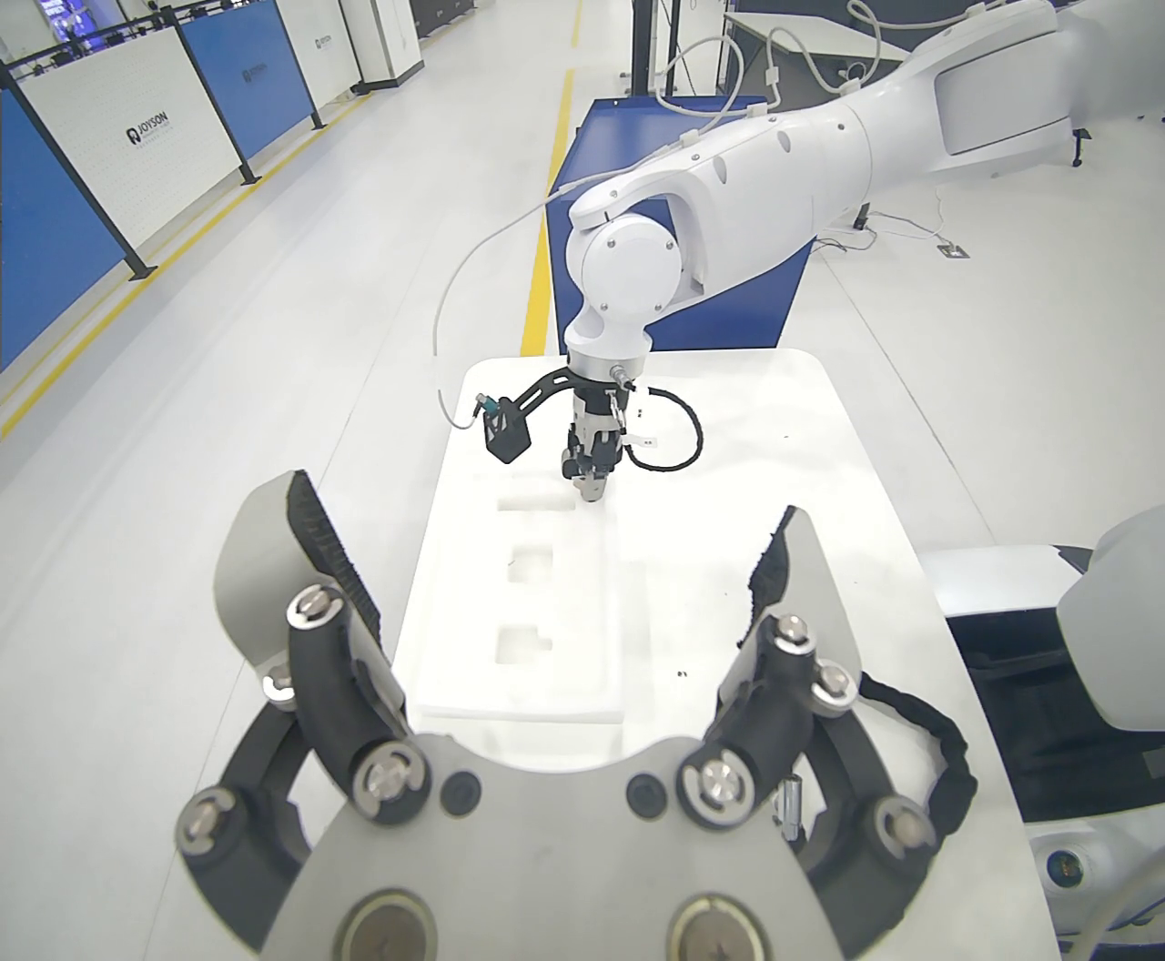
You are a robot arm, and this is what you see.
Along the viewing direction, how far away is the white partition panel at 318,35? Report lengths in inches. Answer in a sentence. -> The camera sees the white partition panel at 318,35 at a depth of 155.5 inches.
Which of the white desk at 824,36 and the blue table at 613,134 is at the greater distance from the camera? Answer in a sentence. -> Given the white desk at 824,36 and the blue table at 613,134, the farther one from the lens is the white desk.
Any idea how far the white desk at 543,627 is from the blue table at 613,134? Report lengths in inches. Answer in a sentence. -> The distance from the white desk at 543,627 to the blue table at 613,134 is 38.8 inches.
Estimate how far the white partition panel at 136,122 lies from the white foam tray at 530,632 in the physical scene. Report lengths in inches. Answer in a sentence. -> The vector from the white foam tray at 530,632 to the white partition panel at 136,122 has a length of 160.3 inches.
